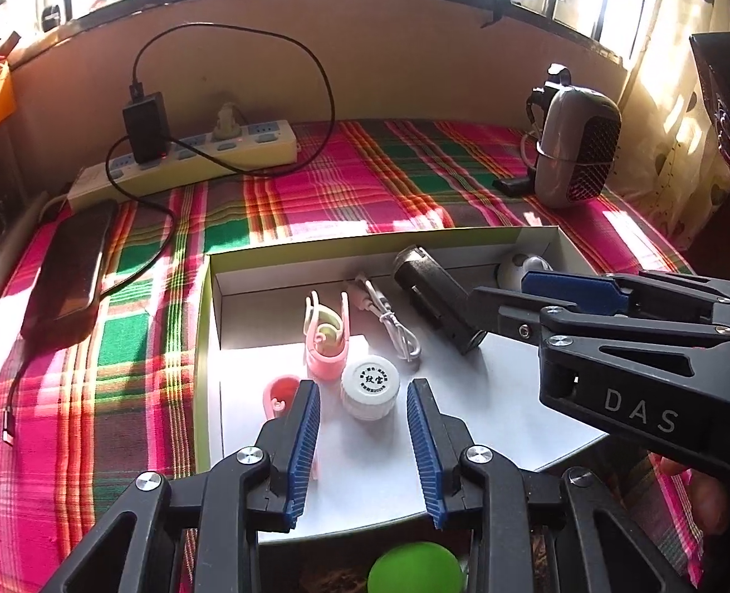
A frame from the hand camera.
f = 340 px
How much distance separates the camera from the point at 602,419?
65 mm
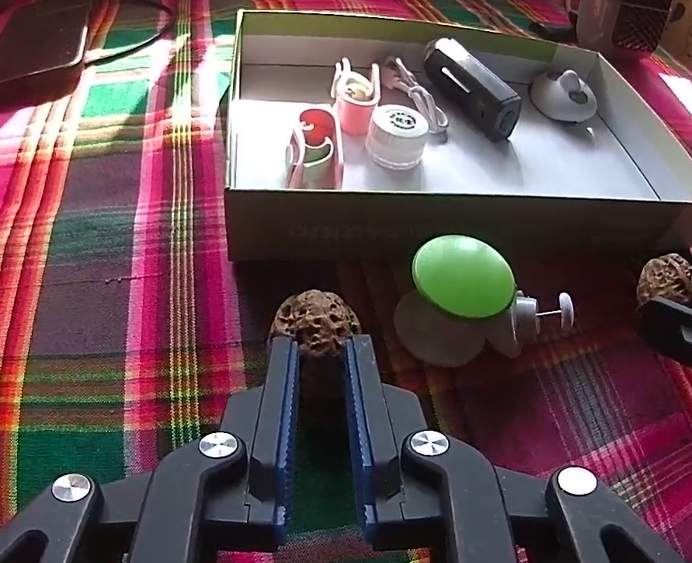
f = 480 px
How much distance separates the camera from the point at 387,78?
246 mm
